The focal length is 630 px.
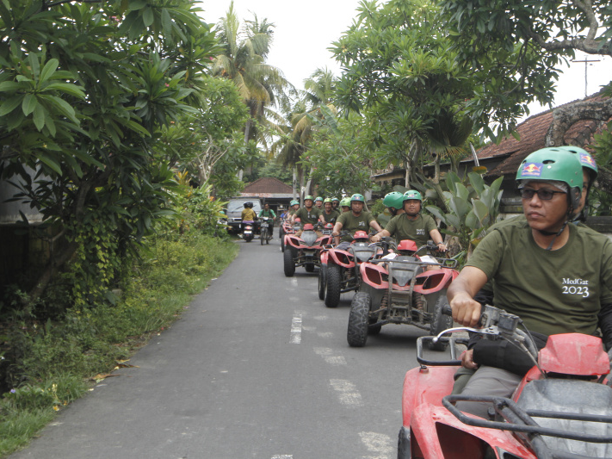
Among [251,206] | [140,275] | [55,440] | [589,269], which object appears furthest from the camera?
[251,206]

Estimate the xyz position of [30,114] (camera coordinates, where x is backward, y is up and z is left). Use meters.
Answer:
(-4.65, 0.84, 2.00)

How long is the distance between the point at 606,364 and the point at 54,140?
183 inches

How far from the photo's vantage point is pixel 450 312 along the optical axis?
3.05 m

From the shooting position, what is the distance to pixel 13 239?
8.36m

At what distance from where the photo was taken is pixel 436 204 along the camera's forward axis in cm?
1651

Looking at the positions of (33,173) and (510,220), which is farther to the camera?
(33,173)

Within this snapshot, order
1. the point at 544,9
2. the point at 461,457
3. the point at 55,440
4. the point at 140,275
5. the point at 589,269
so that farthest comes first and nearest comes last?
the point at 140,275 → the point at 544,9 → the point at 55,440 → the point at 589,269 → the point at 461,457

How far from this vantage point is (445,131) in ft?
50.8

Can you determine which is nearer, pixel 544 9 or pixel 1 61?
pixel 1 61

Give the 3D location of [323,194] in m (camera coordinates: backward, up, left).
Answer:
(-32.83, 1.83, -0.89)

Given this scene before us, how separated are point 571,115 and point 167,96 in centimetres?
766

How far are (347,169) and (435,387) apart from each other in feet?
81.6

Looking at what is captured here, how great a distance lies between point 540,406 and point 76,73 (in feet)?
15.1

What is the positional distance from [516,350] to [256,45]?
33698mm

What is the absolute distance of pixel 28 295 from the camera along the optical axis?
7606 mm

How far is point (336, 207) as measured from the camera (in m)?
18.8

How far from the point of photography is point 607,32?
8.22m

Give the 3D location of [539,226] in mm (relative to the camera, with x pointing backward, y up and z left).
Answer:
(-3103, 17, -1151)

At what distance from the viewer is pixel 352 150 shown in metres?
27.6

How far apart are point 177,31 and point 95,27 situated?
85 cm

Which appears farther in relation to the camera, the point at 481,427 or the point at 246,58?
the point at 246,58

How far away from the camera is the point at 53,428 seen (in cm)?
474
